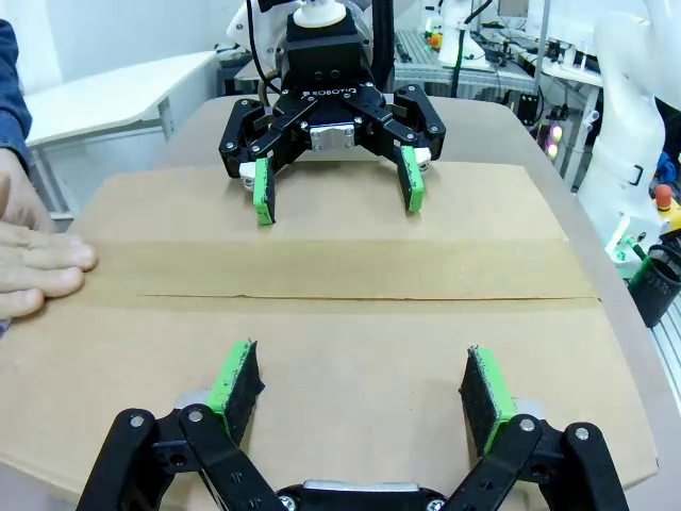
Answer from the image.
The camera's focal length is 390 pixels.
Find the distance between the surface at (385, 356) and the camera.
That's 16.2 centimeters.

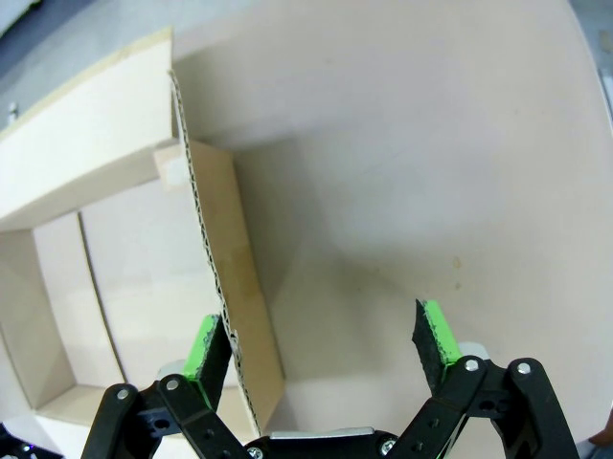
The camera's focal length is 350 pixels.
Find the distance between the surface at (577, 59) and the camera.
That's 26.3 centimeters.

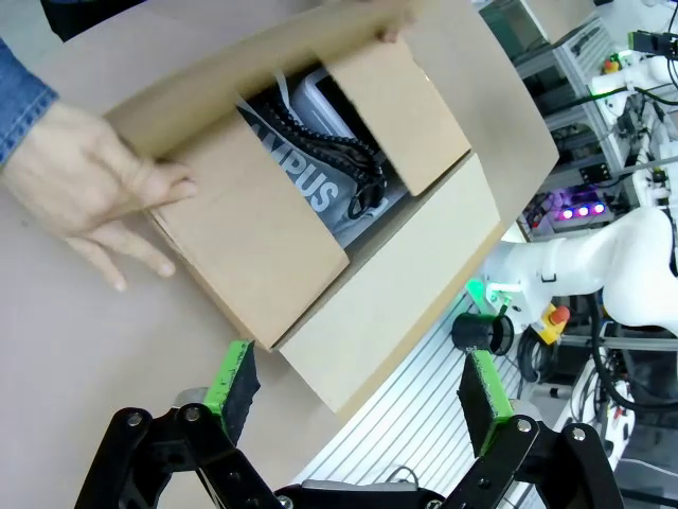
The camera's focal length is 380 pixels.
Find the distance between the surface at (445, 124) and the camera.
That's 43.9 centimeters.

